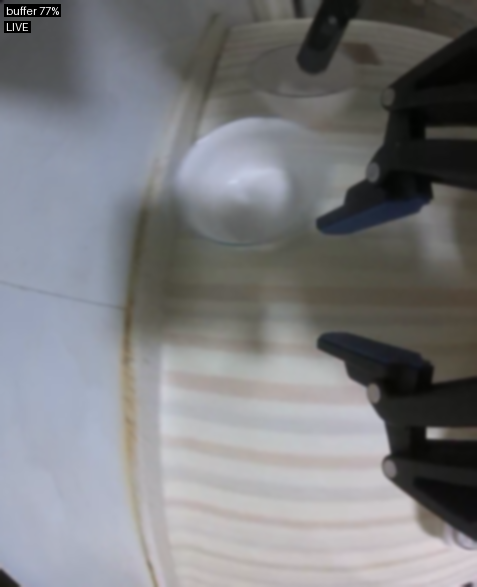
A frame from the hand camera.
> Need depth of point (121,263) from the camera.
7.5 inches from the camera.
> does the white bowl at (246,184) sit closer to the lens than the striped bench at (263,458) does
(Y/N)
N
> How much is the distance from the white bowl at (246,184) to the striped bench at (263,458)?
It's about 9.5 inches.
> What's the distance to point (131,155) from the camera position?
Looks like 7.3 inches.
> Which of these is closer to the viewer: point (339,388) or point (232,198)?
Point (339,388).
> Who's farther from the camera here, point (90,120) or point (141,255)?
Point (141,255) is deeper.
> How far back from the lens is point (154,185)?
The depth is 8.5 inches.
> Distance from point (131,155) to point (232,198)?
approx 3.9 inches
